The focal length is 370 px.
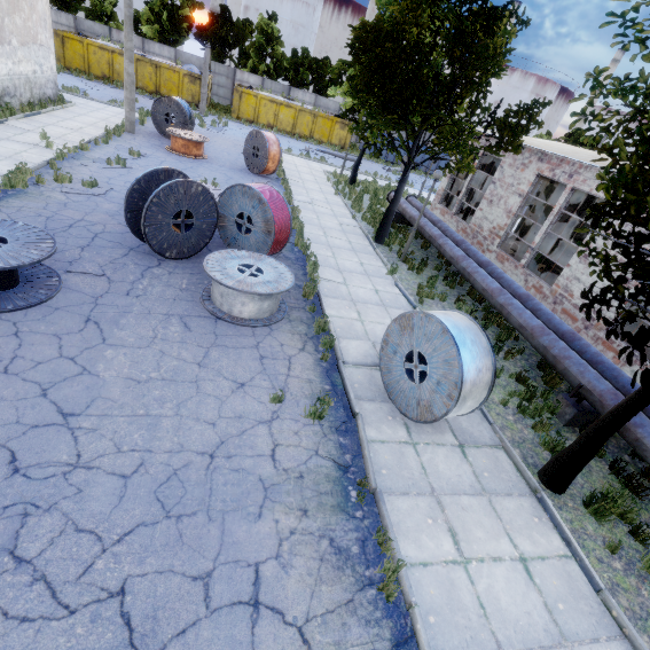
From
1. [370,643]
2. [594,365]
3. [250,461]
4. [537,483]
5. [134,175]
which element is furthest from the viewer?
[134,175]

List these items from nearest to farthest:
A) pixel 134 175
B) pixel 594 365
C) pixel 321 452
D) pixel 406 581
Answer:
pixel 406 581, pixel 321 452, pixel 594 365, pixel 134 175

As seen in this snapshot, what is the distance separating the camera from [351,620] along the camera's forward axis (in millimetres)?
4034

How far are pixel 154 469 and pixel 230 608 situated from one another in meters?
1.98

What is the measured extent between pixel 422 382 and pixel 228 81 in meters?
43.4

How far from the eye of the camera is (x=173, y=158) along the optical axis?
1790cm

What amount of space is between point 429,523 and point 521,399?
15.8 feet

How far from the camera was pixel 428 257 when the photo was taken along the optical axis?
14.8 m

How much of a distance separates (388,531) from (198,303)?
611 cm

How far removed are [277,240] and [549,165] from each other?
36.4 feet

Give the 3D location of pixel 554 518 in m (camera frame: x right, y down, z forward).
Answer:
(3.77, 3.19, 5.94)

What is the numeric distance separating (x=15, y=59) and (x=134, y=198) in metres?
14.9

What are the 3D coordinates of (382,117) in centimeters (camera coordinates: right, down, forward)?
(177, -641, 1159)

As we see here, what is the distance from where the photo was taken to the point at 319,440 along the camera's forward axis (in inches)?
238

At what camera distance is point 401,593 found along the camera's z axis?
4.42 metres

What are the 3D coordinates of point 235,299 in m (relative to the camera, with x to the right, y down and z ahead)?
(-1.96, -0.54, 8.05)

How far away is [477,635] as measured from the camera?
4259 mm

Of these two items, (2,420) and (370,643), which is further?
(2,420)

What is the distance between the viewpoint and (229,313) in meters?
8.25

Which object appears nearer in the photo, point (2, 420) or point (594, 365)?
point (2, 420)

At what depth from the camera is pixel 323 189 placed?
2129cm

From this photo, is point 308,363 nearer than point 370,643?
No

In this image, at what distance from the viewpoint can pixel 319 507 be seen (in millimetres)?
5067
